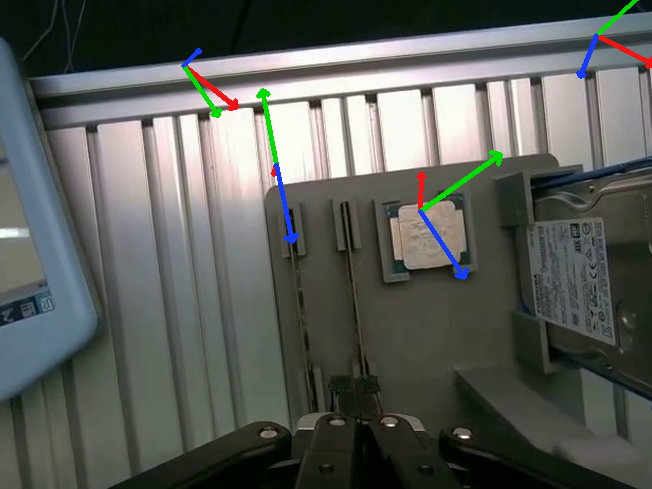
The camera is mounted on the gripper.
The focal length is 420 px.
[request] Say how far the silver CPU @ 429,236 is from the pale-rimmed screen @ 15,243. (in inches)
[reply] A straight line from the silver CPU @ 429,236 to the pale-rimmed screen @ 15,243 would be 10.5in long.
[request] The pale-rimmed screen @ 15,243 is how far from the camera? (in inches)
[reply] The depth of the pale-rimmed screen @ 15,243 is 10.3in.
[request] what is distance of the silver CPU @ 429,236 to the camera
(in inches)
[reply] Measured from the camera, the silver CPU @ 429,236 is 10.9in away.
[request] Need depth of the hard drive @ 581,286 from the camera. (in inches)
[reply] The distance from the camera to the hard drive @ 581,286 is 8.5in.
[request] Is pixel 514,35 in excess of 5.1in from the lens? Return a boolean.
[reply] True
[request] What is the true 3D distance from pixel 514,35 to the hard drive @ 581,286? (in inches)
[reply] Measured point to point, pixel 514,35 and the hard drive @ 581,286 are 7.5in apart.
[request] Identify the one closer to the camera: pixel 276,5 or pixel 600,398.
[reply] Looking at pixel 276,5 and pixel 600,398, the camera sits closer to pixel 600,398.
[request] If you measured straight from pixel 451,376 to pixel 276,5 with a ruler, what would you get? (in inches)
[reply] The real-world distance between pixel 451,376 and pixel 276,5 is approximately 43.2in.
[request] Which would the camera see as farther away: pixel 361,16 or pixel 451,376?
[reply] Between pixel 361,16 and pixel 451,376, the object deeper in the scene is pixel 361,16.
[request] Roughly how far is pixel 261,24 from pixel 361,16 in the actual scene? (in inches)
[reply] The direct distance between pixel 261,24 and pixel 361,16 works out to 10.3in.
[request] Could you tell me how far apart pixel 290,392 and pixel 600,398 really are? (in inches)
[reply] Measured point to point, pixel 290,392 and pixel 600,398 are 8.9in apart.
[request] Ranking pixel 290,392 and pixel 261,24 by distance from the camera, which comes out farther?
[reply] Of pixel 290,392 and pixel 261,24, the one sitting further away is pixel 261,24.
